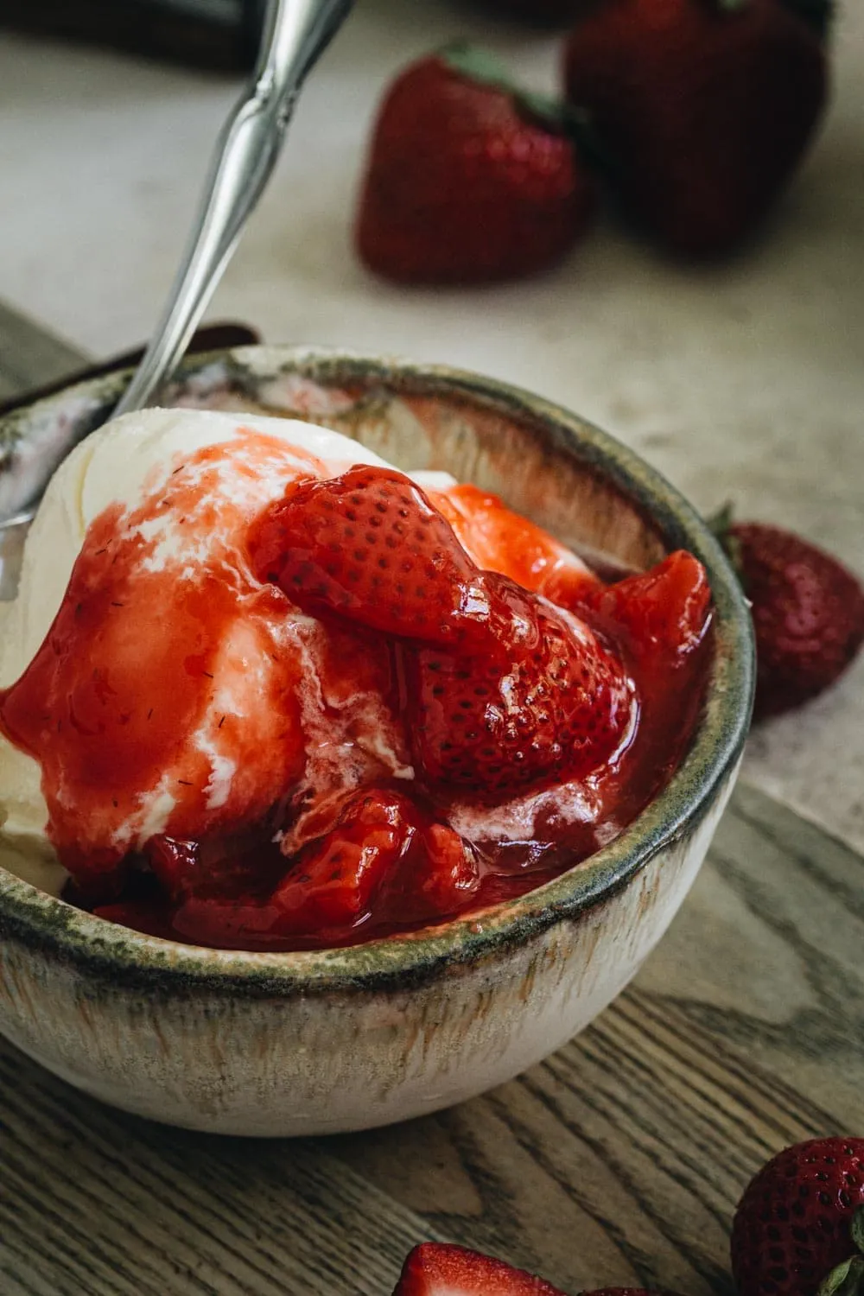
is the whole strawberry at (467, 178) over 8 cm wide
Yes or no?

no

